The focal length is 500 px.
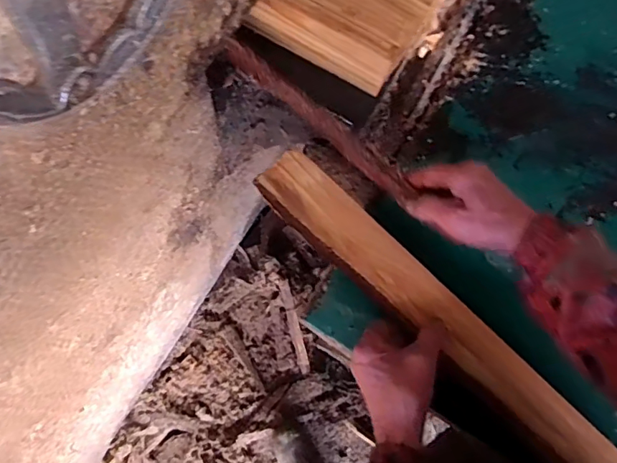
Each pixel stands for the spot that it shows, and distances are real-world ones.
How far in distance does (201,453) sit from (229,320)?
0.330 meters

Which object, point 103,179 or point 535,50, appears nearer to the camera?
point 103,179

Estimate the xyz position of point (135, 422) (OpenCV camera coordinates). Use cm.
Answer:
(-41.2, 45.1, 115.2)

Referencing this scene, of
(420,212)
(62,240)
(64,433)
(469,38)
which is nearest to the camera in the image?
(62,240)

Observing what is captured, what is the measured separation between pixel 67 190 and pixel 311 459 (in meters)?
1.044

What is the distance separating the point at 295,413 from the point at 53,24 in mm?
1210

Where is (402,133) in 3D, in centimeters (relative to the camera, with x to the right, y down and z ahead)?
(10.7, -11.5, 59.5)

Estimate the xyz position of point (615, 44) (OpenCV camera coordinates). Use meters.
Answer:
(0.373, -0.229, 0.640)

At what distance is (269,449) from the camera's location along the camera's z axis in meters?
1.248

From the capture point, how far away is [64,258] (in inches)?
16.28

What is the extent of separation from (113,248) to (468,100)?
1.442ft

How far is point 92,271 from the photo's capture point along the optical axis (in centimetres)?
48.1

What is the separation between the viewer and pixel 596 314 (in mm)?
419

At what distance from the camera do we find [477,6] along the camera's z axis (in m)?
0.635

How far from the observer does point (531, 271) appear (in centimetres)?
44.4

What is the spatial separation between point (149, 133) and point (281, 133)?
0.831 ft

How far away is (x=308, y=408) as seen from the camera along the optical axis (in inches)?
50.24

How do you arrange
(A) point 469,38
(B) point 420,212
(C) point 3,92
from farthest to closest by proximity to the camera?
(A) point 469,38, (B) point 420,212, (C) point 3,92

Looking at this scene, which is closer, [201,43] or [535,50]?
[201,43]

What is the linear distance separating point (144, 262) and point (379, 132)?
0.329 m

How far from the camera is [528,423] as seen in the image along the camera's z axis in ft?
1.685

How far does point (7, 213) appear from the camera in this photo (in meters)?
0.306

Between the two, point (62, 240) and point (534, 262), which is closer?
point (62, 240)
